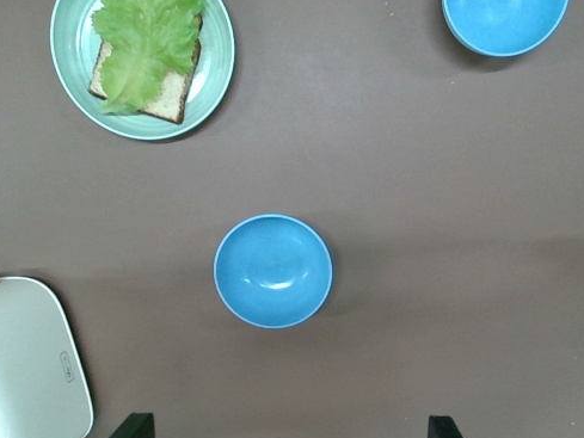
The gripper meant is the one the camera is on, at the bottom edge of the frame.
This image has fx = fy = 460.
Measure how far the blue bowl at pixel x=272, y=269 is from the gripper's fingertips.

16.4 inches.

